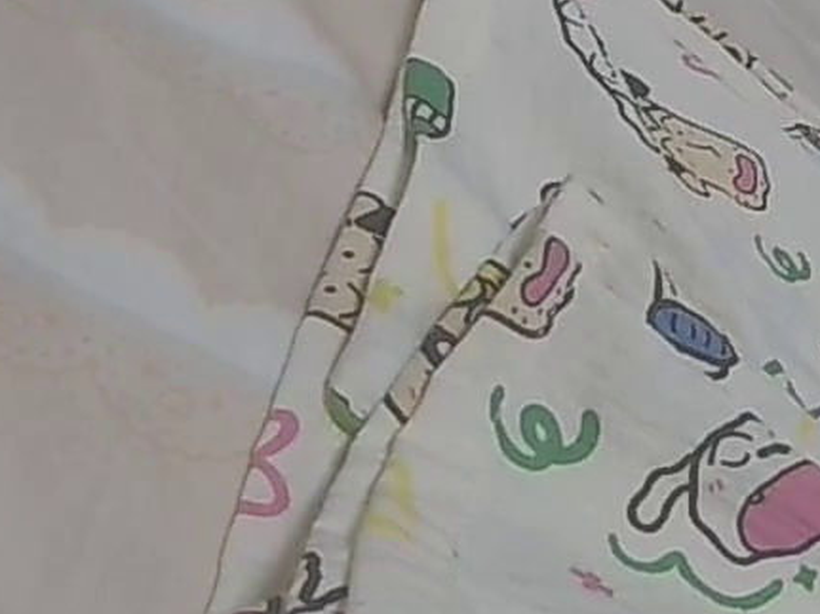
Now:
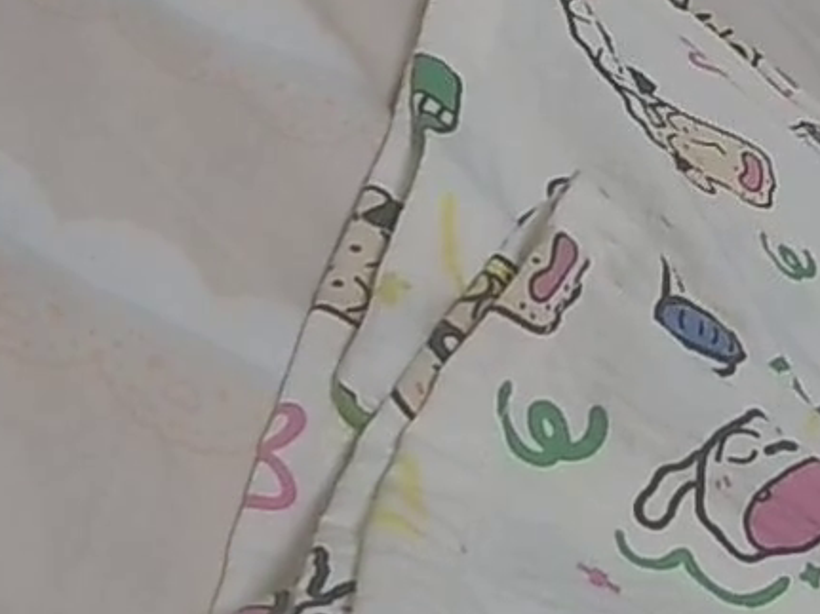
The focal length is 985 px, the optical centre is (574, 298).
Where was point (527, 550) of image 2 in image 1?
[520, 554]
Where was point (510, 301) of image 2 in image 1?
[502, 305]
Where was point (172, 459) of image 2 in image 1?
[165, 465]
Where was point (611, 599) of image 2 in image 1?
[604, 603]
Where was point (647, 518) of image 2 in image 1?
[640, 521]
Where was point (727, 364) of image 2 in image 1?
[720, 367]
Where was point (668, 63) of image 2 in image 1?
[662, 66]
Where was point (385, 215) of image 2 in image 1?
[377, 221]
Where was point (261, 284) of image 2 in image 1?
[254, 290]
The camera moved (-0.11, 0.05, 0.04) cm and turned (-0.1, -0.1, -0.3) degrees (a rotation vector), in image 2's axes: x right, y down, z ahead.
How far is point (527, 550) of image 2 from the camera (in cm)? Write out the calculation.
In image 1: (520, 554)
Lens distortion: small
Corrected for the turn = (520, 554) rotated by (0.1, 0.1, 0.3) degrees = (520, 552)
Parallax in x = 520 - 527 = -7 px, too small to triangulate
Depth by eye ≈ 15.3 cm
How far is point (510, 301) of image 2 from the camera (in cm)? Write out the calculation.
In image 1: (502, 305)
Lens distortion: small
Corrected for the turn = (502, 305) rotated by (0.1, 0.1, 0.3) degrees = (504, 303)
Parallax in x = 504 - 510 = -6 px, too small to triangulate
Depth by eye ≈ 18.0 cm
